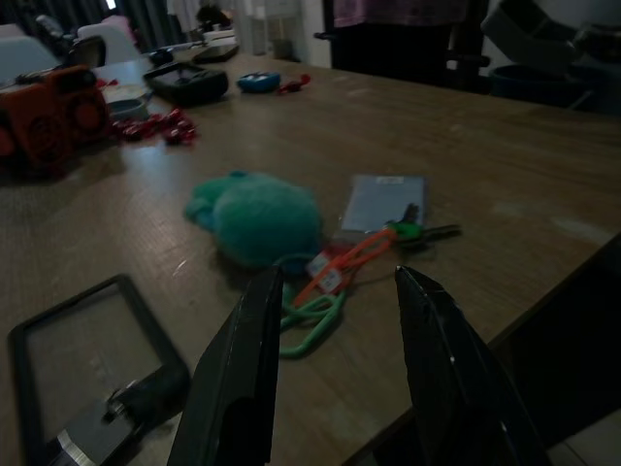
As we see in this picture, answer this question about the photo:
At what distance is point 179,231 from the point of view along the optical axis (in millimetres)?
299

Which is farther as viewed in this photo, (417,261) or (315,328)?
(417,261)

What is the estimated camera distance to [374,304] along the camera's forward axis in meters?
0.21

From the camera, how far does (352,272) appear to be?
235 millimetres

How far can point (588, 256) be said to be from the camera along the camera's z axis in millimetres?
230

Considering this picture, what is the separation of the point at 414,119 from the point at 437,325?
415mm

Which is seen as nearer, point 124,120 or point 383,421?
point 383,421

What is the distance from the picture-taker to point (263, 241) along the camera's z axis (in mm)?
217

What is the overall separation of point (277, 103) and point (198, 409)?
1.814ft

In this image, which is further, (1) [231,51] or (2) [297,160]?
(1) [231,51]

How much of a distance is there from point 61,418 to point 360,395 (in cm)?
13.7

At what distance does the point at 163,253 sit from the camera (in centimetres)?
27.6

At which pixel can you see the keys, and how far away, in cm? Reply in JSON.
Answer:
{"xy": [409, 232], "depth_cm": 25.2}

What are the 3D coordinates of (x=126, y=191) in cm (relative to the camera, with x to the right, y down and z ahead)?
(-17.7, -4.0, 37.0)

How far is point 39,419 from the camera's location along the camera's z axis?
0.18 m

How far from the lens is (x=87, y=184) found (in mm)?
391

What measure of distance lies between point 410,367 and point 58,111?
1.644ft

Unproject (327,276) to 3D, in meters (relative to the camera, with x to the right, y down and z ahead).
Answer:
(0.010, 0.025, 0.223)
